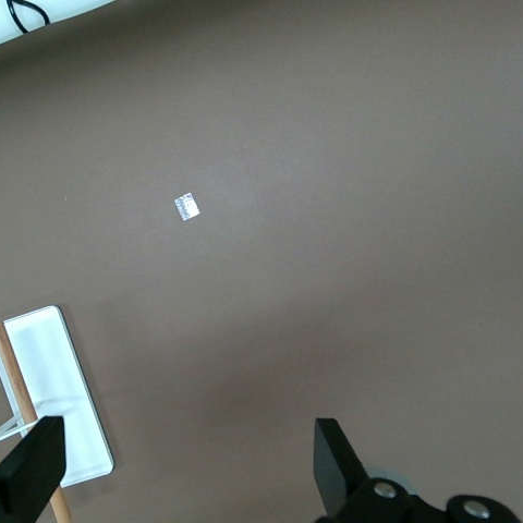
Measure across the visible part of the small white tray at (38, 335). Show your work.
Actual span ≈ 24.0 cm
Edges: (30, 313), (89, 478)
Apparent span = sqrt((89 - 30)^2 + (478 - 313)^2) = 175 px
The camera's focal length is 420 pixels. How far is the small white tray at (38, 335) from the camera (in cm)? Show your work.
Depth = focal length * actual span / apparent span = 420 * 24.0 / 175 = 57.6 cm
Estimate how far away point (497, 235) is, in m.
0.541
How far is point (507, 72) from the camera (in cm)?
53.3
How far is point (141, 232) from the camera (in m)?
0.564
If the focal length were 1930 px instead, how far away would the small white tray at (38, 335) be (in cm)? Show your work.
Depth = focal length * actual span / apparent span = 1930 * 24.0 / 175 = 264.7 cm
